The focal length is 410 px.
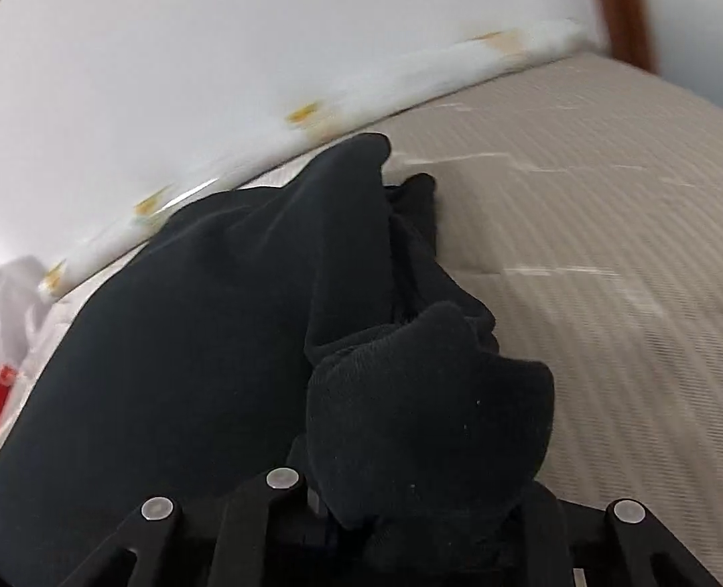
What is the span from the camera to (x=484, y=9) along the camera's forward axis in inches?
15.70

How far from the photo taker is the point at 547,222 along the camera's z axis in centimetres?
20.8

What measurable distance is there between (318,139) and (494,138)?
209 millimetres

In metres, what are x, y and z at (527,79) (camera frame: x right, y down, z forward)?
(0.168, -0.222, 0.370)

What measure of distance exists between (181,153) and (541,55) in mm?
456

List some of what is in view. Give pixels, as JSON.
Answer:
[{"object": "garment", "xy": [183, 341]}]

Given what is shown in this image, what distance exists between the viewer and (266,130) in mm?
459

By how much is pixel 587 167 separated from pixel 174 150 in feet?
1.584

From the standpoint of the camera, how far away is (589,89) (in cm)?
30.3

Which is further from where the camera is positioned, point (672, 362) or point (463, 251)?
point (463, 251)

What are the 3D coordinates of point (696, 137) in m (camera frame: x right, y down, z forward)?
(0.223, -0.107, 0.201)

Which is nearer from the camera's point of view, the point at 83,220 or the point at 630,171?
the point at 630,171

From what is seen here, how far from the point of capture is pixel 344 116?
426 mm

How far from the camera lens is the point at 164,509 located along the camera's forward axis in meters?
0.071

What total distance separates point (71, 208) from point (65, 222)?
0.104 ft

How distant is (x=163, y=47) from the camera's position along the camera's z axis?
0.410m

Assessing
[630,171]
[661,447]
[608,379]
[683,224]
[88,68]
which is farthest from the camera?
[88,68]

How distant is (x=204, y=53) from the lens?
0.421 meters
